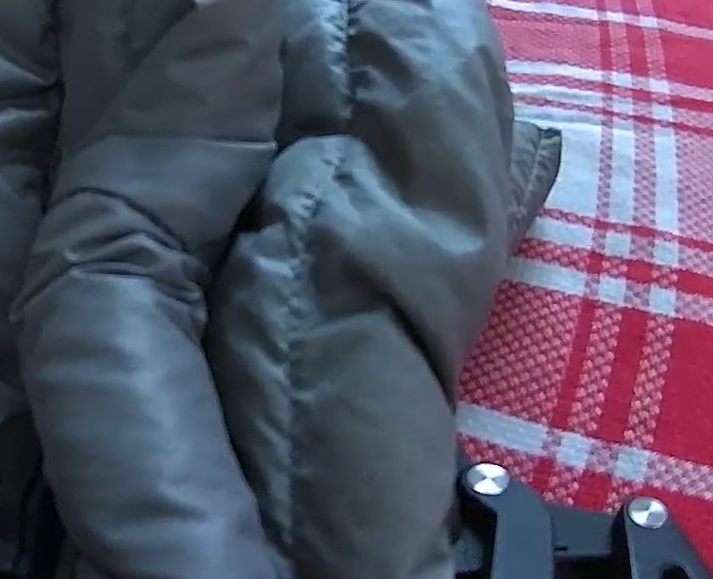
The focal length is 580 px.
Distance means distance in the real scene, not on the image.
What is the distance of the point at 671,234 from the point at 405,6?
0.320 feet

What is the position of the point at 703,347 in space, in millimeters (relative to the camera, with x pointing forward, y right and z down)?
(127, 89, 17)

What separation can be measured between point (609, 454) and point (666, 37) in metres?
0.162

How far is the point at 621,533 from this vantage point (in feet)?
0.256

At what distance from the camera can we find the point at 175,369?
0.082 metres

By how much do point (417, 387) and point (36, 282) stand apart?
65 mm

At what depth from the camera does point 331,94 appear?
10.6 centimetres

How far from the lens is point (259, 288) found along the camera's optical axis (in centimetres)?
9.3

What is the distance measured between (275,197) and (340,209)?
12 millimetres

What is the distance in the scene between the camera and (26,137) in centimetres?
12.0

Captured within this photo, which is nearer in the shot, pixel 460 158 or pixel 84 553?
pixel 84 553

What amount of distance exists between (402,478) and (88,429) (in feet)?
0.151

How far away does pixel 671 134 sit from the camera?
0.164 m

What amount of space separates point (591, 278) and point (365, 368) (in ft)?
0.277

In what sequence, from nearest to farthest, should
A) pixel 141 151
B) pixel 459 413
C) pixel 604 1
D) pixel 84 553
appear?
pixel 84 553
pixel 141 151
pixel 459 413
pixel 604 1

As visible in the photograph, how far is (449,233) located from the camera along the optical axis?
9.9cm

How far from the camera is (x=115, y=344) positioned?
0.260 feet

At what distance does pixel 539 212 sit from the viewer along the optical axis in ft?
0.520

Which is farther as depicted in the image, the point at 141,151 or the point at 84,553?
the point at 141,151

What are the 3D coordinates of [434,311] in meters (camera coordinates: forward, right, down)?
(0.095, 0.013, 0.004)

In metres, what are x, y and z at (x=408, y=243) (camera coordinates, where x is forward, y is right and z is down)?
(0.095, 0.009, -0.007)

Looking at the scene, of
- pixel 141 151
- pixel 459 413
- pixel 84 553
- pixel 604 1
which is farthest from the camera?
pixel 604 1

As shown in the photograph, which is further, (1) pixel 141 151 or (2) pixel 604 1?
(2) pixel 604 1
